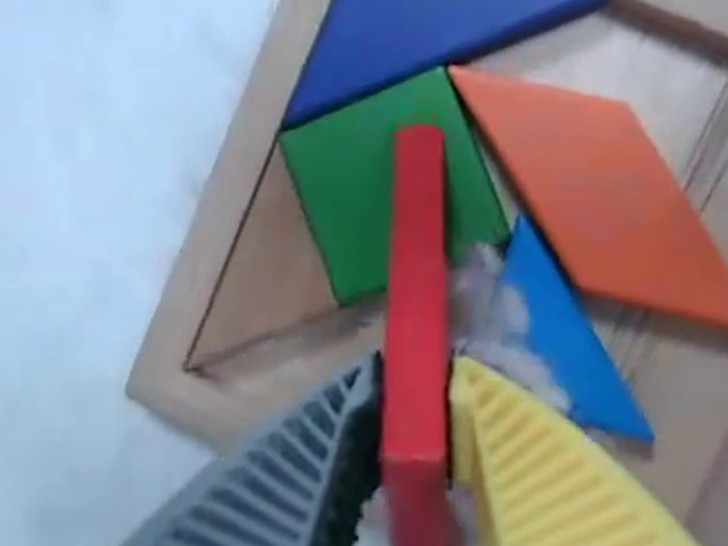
For my depth test, please say which of the spot at pixel (670, 71) and the spot at pixel (75, 71) is the farther object.
the spot at pixel (75, 71)
Less than 0.068 m from the camera: is that where the spot at pixel (456, 43) is? Return a boolean.
false
the depth at the spot at pixel (214, 320)?
about 0.173 m
Not the pixel distance, the real one: how far is the spot at pixel (145, 419) from the spot at pixel (288, 197)?
about 0.058 m
